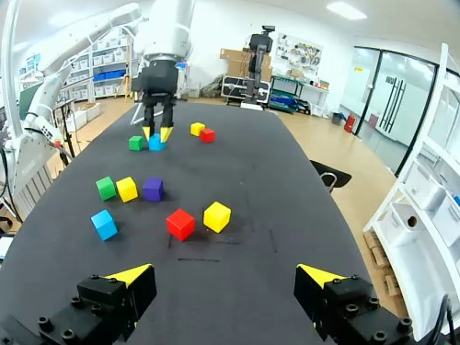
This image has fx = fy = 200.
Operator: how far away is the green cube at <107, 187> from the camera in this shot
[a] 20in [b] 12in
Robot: b
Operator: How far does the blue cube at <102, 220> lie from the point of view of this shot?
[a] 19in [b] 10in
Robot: b
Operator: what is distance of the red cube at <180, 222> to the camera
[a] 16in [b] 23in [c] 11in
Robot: c
